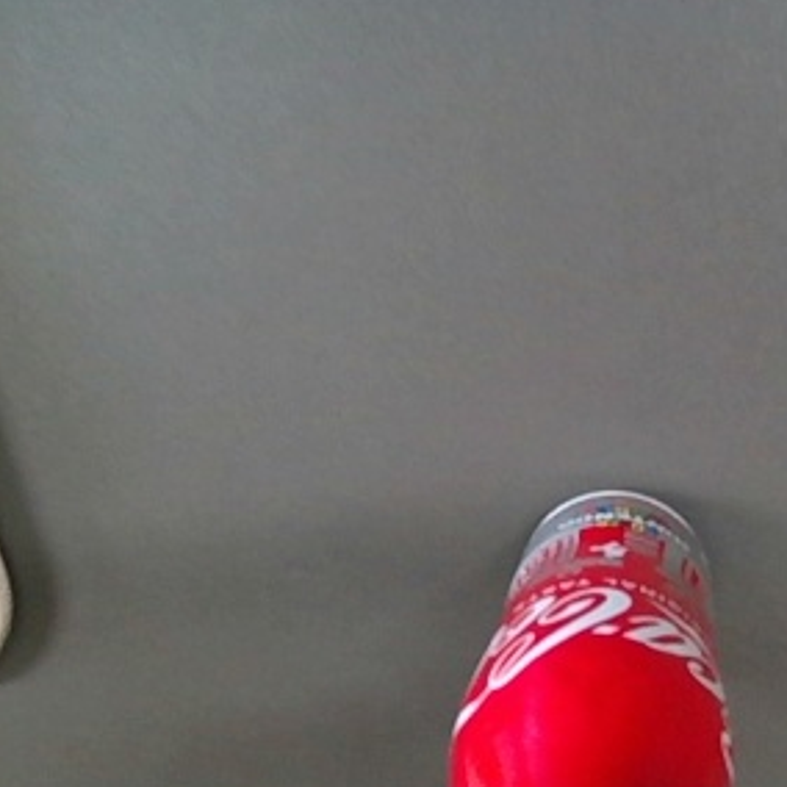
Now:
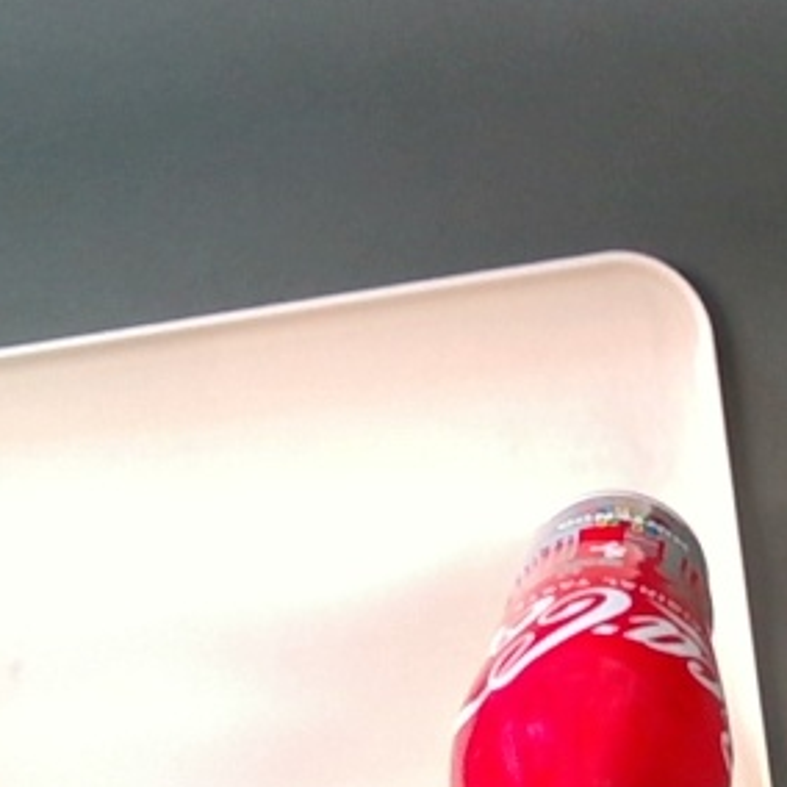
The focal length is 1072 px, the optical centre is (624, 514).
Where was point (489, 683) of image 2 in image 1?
moved
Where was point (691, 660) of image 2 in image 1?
moved
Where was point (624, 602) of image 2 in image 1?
moved
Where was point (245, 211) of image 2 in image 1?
out of view
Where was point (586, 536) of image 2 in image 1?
moved
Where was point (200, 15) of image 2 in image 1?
out of view
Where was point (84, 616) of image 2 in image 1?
out of view
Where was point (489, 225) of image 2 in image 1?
out of view
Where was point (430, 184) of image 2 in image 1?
out of view
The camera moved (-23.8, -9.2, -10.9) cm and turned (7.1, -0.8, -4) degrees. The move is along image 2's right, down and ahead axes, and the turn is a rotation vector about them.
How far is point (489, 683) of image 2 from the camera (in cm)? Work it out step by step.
Same point in image 1: it moved, so can't triangulate
Depth ≈ 17.4 cm
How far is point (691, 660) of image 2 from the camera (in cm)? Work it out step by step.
Same point in image 1: it moved, so can't triangulate
Depth ≈ 17.8 cm
